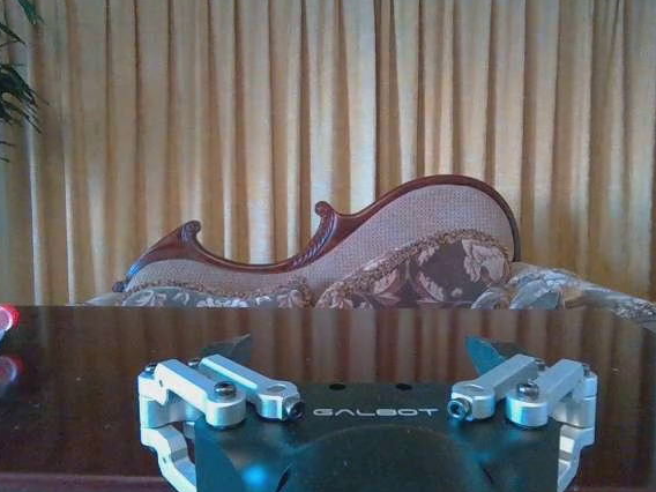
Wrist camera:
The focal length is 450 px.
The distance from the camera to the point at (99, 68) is 2.40 metres.
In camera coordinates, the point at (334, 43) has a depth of 2.33 metres.
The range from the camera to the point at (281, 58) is 2.35 metres.
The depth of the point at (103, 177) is 2.45 metres.
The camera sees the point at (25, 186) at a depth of 2.47 metres.
